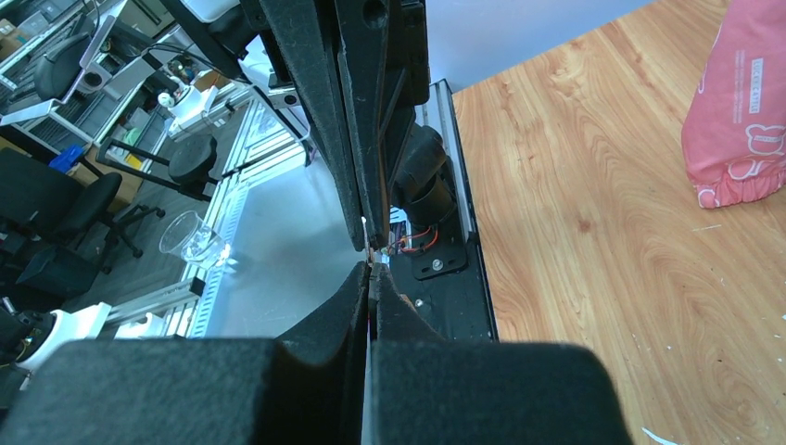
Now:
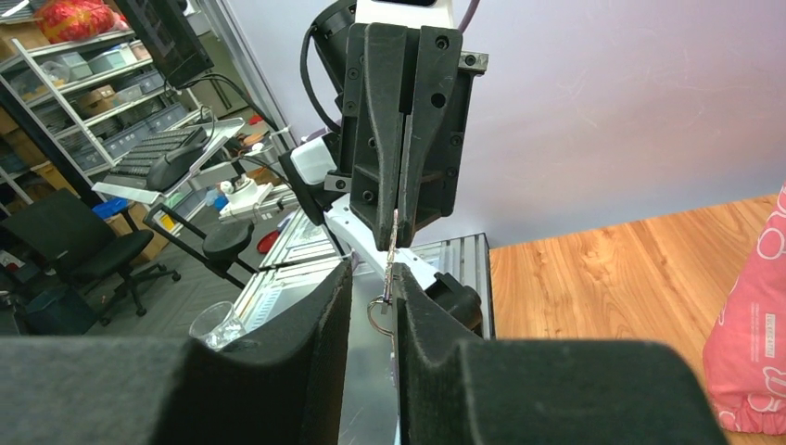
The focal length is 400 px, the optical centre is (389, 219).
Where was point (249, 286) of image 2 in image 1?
[216, 194]
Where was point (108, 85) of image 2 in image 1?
[5, 19]
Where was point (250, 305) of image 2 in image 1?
[221, 212]
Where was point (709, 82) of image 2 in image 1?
out of view
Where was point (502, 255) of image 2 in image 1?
[466, 96]
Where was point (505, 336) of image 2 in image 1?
[478, 176]
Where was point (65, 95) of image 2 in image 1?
out of view
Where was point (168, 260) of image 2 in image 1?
[147, 199]
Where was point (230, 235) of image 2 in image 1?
[193, 155]
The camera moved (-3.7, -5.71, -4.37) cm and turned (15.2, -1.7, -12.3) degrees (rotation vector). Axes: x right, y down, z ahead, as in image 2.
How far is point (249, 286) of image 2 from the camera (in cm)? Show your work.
Match in image 1: (216, 194)
Lens distortion: small
With the camera's turn undone = (216, 194) rotated by (-15.2, 1.7, 12.3) degrees = (227, 265)
Parallax in x = 227 - 249 = -22 px
Pixels from centre = 227 - 389 = -162 px
Depth = (focal length * move right - pixels from centre * move ahead) / parallax = (400 * (-3.7) - (-162) * (-4.37)) / (-22) = (-1480 - 707.94) / (-22) = -2187.94 / (-22) = 99.5 cm
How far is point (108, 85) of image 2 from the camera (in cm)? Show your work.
Match in image 1: (5, 19)
Lens distortion: small
With the camera's turn undone = (5, 19) rotated by (-15.2, 1.7, 12.3) degrees = (100, 77)
Parallax in x = 100 - 108 = -8 px, too small to triangulate
Depth ~ 387.8 cm
